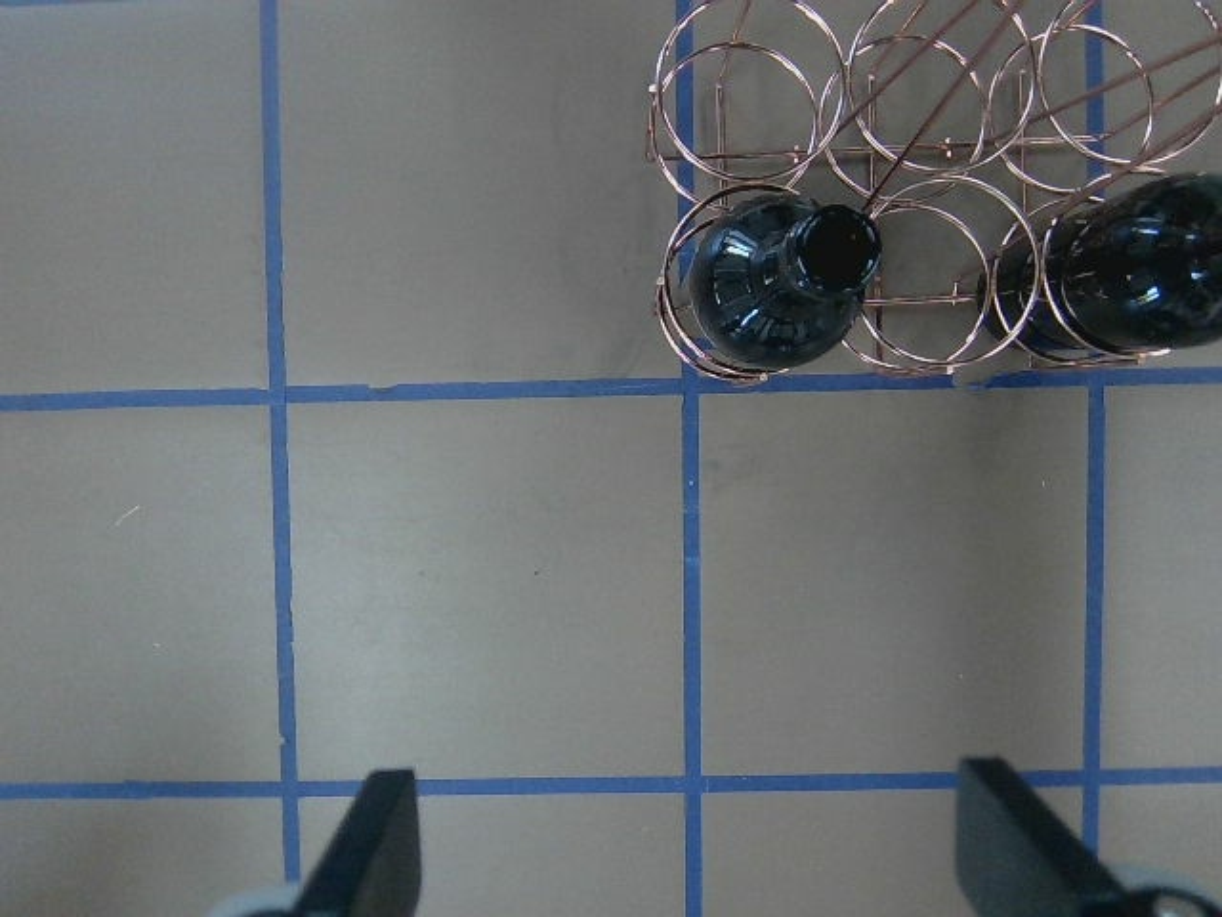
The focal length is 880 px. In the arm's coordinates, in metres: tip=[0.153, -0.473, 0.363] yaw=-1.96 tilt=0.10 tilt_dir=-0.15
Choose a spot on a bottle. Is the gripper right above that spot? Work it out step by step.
Bottle: at (783, 268)
Spot straight below the gripper: (653, 560)
Error right in the image ~ 0.040 m
Error up in the image ~ 0.119 m
Image right, in the arm's axes = (cos(yaw), sin(yaw)) = (cos(-1.96), sin(-1.96)) = (-0.379, -0.925)
Image up, in the arm's axes = (-sin(yaw), cos(yaw)) = (0.925, -0.379)
Move = error right * image right + error up * image up = 0.040 * (-0.379, -0.925) + 0.119 * (0.925, -0.379) = (0.095, -0.082) m
New position = tip + move = (0.153, -0.473) + (0.095, -0.082) = (0.248, -0.555) m
Length of the move = sqrt(0.095**2 + (-0.082)**2) = 0.125 m
Lined up (within 0.02 m)? 0.125 >= 0.02, so no
